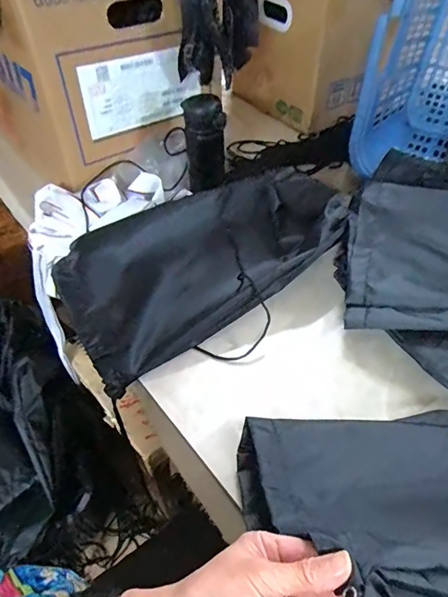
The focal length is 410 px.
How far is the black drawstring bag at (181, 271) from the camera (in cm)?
58.6
